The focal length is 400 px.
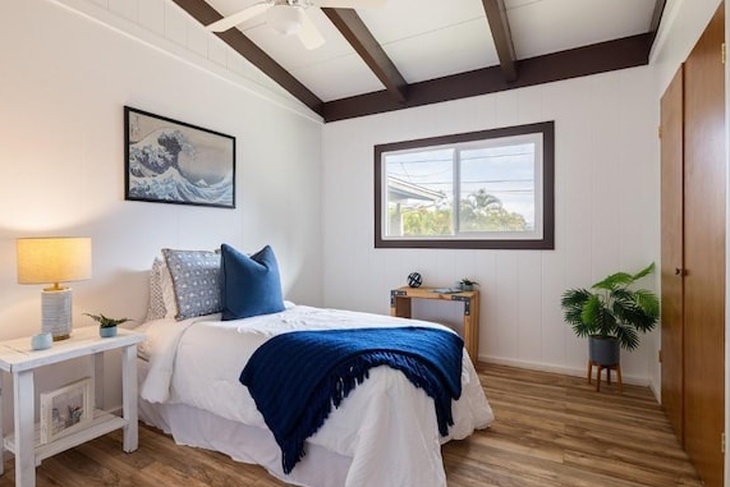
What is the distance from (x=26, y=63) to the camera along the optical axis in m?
2.19

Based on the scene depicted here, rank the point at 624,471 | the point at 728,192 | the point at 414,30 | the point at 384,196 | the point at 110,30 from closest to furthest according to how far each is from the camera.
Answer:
the point at 728,192 < the point at 624,471 < the point at 110,30 < the point at 414,30 < the point at 384,196

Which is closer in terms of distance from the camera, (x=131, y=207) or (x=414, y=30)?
(x=131, y=207)

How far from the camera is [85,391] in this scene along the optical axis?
6.96 feet

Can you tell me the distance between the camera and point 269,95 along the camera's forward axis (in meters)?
3.87

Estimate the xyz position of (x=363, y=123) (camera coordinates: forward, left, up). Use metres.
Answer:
(4.45, 0.02, 1.34)

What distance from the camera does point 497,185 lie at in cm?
382

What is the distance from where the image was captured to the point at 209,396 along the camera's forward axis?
2156 mm

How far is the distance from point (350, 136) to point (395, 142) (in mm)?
578

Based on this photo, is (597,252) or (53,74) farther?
(597,252)

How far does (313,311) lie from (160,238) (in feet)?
4.12

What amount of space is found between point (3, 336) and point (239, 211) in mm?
1852

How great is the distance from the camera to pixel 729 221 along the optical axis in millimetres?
1594

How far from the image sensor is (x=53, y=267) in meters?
1.98

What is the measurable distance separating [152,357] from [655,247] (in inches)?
142

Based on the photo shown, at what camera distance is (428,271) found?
409cm

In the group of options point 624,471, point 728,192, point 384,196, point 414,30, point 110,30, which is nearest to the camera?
point 728,192

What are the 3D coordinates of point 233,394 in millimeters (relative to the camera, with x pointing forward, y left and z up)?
(2083, 690, -788)

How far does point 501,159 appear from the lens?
3.80 metres

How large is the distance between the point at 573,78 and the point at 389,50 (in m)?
1.60

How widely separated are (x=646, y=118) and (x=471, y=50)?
4.91ft

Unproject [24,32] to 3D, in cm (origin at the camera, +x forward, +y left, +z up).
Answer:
(218, 189, 117)
